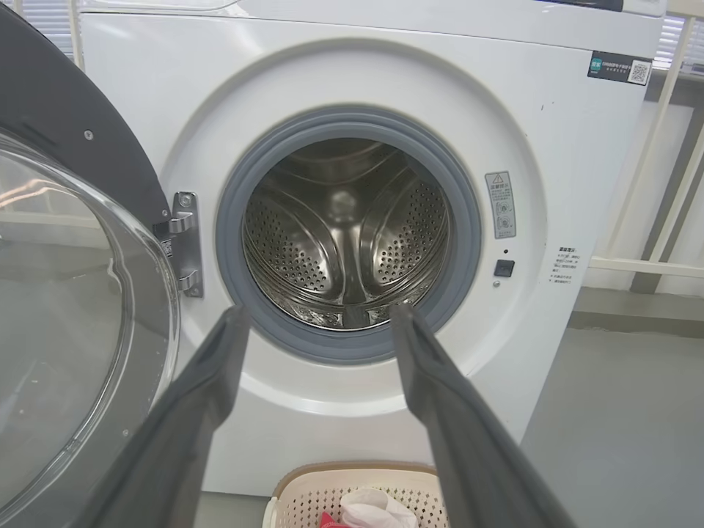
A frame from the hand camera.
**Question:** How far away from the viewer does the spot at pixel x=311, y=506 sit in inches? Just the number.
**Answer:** 20.3

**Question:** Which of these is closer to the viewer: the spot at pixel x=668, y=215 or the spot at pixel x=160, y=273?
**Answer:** spot at pixel x=160, y=273

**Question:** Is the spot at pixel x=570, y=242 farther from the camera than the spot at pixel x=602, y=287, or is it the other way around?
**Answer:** spot at pixel x=602, y=287

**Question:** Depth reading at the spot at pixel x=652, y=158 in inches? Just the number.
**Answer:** 50.7

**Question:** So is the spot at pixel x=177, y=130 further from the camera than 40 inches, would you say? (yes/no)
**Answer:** No.

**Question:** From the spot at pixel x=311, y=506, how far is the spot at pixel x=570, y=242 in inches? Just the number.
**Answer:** 20.1

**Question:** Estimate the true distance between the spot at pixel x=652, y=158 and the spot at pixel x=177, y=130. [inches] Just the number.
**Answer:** 60.5

